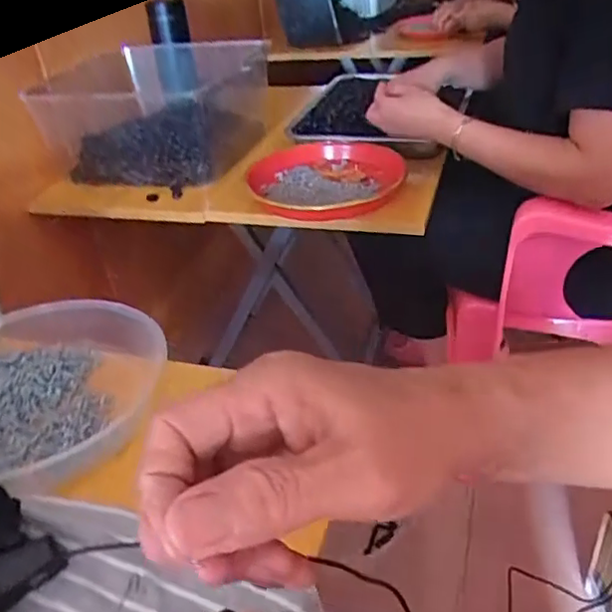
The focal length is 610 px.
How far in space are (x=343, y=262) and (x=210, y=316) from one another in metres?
0.27

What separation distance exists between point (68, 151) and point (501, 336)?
74.6 centimetres

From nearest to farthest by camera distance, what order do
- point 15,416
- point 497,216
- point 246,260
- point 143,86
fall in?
point 15,416 → point 497,216 → point 246,260 → point 143,86

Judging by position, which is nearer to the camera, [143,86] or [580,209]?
[580,209]

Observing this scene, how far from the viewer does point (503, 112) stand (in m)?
1.05

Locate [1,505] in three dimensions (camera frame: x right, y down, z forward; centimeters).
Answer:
(-20.6, 13.5, 41.5)

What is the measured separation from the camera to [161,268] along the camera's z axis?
107.6 centimetres

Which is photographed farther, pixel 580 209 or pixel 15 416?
pixel 580 209

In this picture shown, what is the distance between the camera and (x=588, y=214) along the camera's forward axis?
28.62 inches

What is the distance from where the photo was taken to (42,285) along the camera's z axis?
3.678 ft

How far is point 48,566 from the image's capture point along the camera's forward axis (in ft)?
1.28

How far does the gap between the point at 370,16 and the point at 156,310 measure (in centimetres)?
118.2

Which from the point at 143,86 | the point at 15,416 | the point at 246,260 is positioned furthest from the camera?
the point at 143,86

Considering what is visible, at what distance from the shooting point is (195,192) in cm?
87.5

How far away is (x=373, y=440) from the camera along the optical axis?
7.71 inches

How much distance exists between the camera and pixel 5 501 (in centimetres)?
42.1

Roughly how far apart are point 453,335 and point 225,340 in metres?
0.44

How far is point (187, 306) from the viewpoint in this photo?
113.3cm

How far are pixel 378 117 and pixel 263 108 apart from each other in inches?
15.55

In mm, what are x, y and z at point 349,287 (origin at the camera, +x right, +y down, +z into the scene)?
(87, -37, 1217)

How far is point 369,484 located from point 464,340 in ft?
2.72

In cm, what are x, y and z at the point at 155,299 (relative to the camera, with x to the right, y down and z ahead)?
(-27.7, -1.3, 112.9)

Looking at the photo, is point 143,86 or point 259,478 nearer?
point 259,478
